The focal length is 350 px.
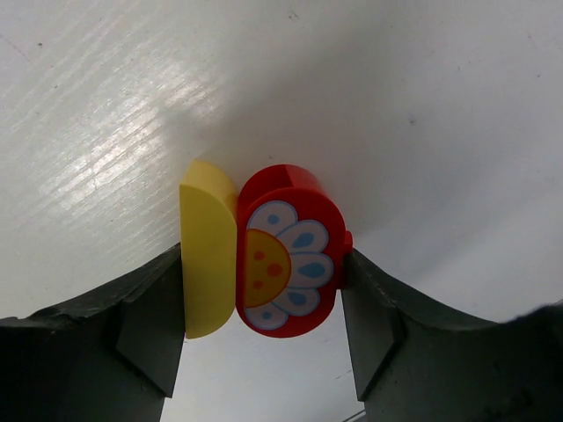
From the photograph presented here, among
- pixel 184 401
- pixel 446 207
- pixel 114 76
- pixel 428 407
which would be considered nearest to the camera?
pixel 428 407

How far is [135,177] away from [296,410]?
0.532 feet

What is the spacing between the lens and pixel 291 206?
0.396 ft

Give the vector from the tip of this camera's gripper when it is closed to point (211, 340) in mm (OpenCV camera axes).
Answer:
(-30, 49, 28)

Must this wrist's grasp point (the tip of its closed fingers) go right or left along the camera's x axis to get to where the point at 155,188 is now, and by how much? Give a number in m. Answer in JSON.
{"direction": "left", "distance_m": 0.047}

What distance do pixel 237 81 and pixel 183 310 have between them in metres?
0.089

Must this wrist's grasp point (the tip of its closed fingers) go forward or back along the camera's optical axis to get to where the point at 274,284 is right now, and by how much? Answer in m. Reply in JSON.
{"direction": "back", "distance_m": 0.019}

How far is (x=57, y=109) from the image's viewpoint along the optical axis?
12.9 cm

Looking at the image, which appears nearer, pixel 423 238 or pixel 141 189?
pixel 141 189

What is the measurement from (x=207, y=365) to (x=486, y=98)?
0.607 ft

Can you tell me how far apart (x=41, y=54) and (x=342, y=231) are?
125 mm

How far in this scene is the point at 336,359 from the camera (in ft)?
0.629

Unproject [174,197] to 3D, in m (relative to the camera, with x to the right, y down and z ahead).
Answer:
(-0.045, -0.007, 0.147)

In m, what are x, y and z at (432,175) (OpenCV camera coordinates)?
(0.068, -0.017, 0.155)

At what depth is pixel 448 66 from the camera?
137 millimetres

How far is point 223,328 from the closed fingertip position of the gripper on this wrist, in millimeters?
54

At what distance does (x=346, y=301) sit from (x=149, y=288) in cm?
7.3

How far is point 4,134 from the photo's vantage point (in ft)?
0.429

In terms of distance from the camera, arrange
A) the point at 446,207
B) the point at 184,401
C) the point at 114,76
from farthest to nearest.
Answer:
1. the point at 184,401
2. the point at 446,207
3. the point at 114,76

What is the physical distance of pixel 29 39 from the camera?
12.0cm

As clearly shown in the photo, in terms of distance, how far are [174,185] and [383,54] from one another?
0.099m

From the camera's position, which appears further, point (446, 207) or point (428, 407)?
point (446, 207)

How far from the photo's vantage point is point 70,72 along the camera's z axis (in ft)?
0.410

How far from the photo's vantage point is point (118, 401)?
0.079 m

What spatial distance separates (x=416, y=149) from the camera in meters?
0.149

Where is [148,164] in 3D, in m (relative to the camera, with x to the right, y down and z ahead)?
(-0.054, -0.020, 0.140)

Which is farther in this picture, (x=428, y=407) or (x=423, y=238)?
(x=423, y=238)
